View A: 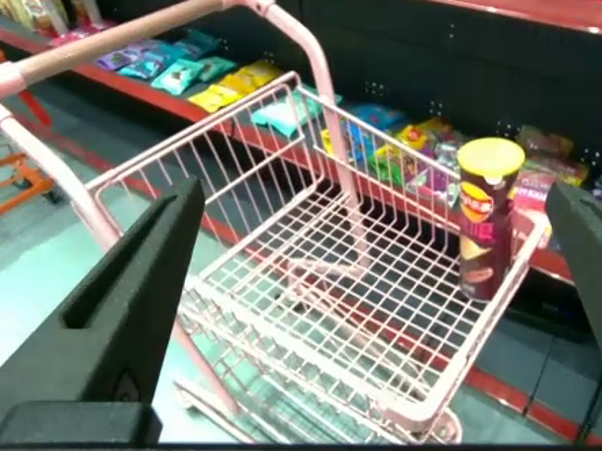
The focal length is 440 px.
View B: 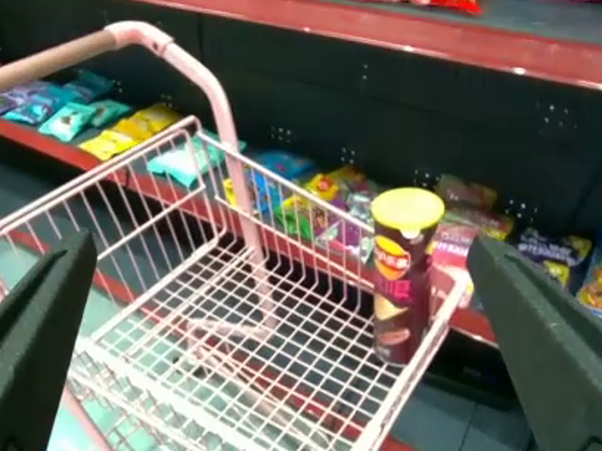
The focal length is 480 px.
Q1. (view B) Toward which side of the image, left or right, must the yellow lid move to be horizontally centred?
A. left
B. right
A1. A

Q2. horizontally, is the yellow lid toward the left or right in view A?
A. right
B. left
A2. A

